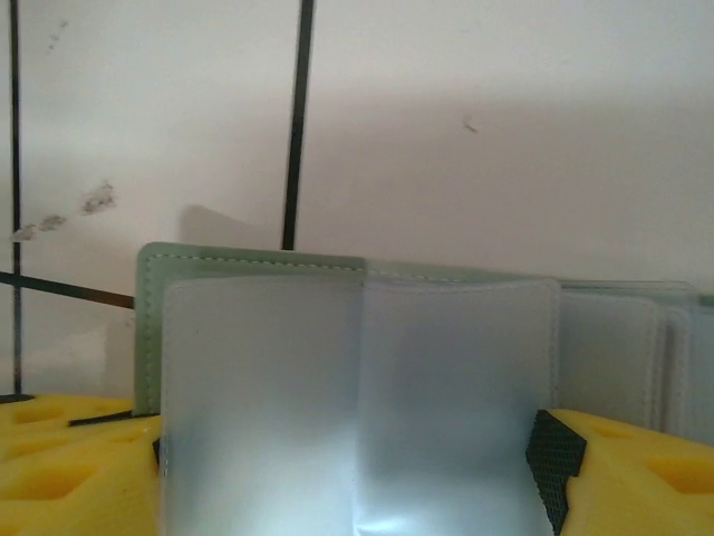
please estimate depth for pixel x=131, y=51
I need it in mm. 125 millimeters.
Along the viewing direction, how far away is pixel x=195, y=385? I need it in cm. 10.1 centimeters.
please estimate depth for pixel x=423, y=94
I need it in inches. 4.0 inches.
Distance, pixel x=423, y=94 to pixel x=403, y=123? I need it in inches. 0.3 inches.
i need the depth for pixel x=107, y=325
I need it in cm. 13.9 centimeters.
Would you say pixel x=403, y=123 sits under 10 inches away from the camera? Yes.
